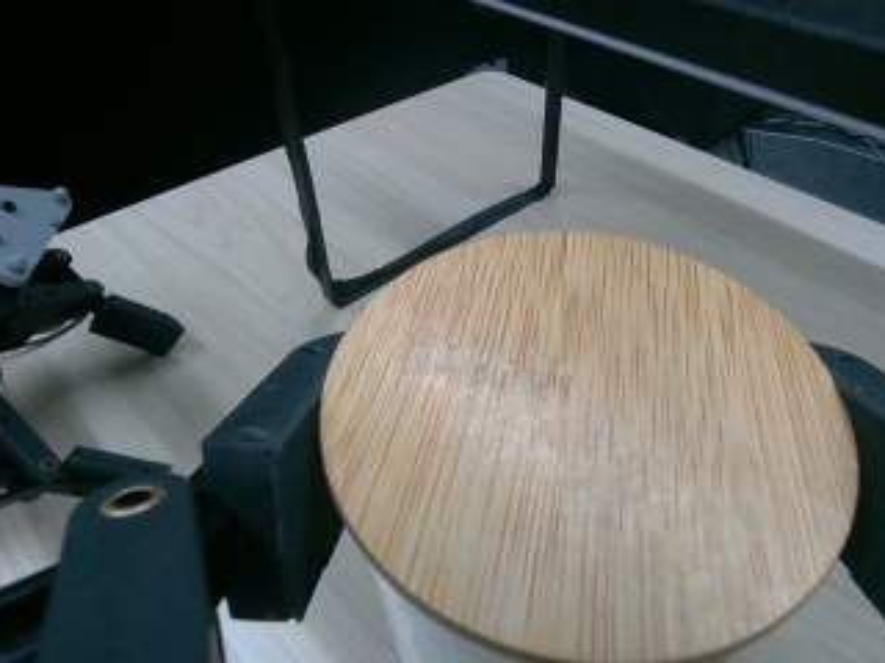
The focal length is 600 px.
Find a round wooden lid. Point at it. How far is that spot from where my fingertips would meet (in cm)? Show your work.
Where the fingertips would meet: pixel (560, 366), depth ≈ 11.2 cm
Round wooden lid: pixel (584, 435), depth ≈ 7.3 cm
Forward = object depth − fingertip depth = 7.3 − 11.2 = -3.9 cm
Right of the fingertips ≈ 0.0 cm
Down from the fingertips ≈ 0.6 cm
Total distance = √(forward² + right² + down²) = √((-3.9)² + 0.0² + 0.6²) = 3.9 cm
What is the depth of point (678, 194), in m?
0.481
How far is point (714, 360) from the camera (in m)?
0.083
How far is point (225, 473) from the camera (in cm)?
6.6
